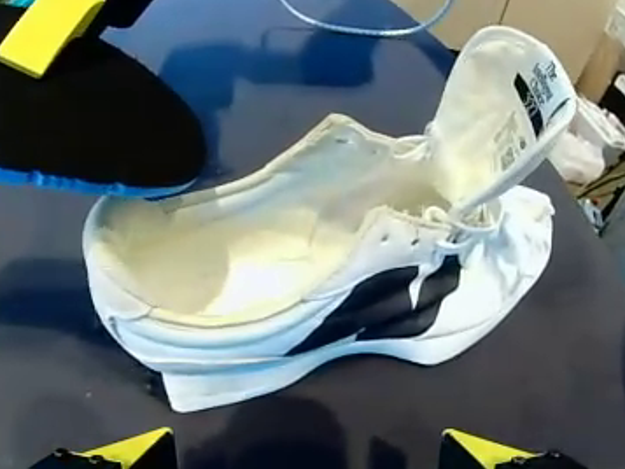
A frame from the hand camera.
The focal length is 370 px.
What's the camera's distance to the spot at pixel (209, 70)? No need to be exact.
=> 41 centimeters
What's the camera's distance to the spot at pixel (4, 412)? No need to be exact.
=> 16 centimeters
What's the camera's distance to the spot at pixel (335, 280)? No need to be exact.
=> 14 centimeters
What's the camera's distance to the spot at pixel (161, 55)? No need to be exact.
=> 45 centimeters
What's the camera's distance to the spot at pixel (277, 354)? No need to be exact.
=> 16 centimeters
